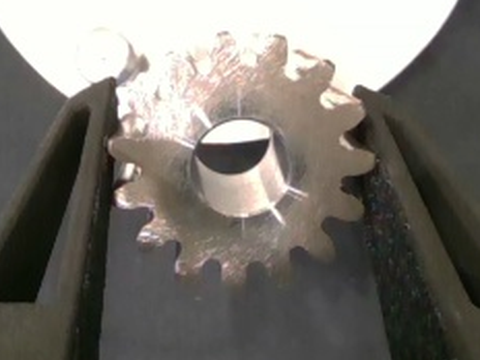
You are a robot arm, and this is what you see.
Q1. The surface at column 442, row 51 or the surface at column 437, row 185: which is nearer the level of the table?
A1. The surface at column 442, row 51

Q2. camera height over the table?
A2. 18.3 cm

